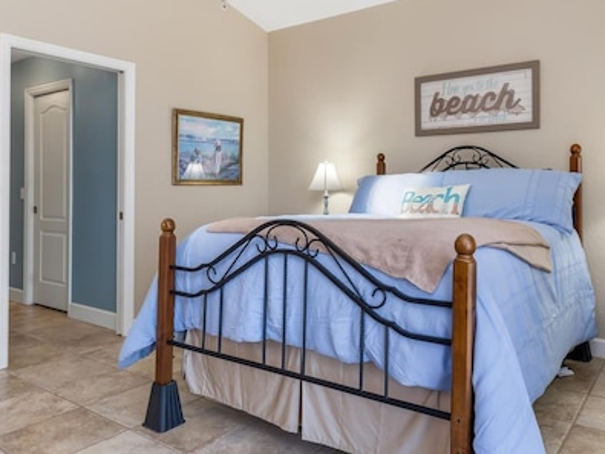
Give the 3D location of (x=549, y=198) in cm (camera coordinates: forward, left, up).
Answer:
(291, -147, 17)

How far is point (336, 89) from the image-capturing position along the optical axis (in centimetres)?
448

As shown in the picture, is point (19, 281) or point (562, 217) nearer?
point (562, 217)

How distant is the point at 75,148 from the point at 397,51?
2929 millimetres

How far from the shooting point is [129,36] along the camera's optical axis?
3.88 meters

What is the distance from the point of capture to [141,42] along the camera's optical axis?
13.0ft

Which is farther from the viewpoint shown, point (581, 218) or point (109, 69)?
point (109, 69)

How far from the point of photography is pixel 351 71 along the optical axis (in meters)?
4.37

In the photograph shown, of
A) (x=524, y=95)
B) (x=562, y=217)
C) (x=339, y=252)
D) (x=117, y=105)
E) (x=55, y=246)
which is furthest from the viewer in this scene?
(x=55, y=246)

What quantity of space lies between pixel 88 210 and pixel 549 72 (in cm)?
383

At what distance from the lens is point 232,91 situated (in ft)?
15.4

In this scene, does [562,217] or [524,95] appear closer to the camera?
[562,217]

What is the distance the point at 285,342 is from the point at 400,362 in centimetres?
53

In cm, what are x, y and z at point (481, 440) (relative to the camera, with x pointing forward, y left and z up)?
(143, -51, -60)

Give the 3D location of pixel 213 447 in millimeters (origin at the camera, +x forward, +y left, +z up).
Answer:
(2232, 364, -916)

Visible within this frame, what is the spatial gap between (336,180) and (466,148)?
113 centimetres

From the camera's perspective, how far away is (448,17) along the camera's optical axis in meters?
3.75

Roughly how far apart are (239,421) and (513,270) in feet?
4.75

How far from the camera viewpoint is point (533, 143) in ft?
11.2

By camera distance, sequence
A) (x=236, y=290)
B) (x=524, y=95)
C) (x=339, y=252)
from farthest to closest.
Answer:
(x=524, y=95), (x=236, y=290), (x=339, y=252)

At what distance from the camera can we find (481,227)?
2.05 m

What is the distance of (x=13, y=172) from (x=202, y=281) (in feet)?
13.2

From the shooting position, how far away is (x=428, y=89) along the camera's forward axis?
3.88m
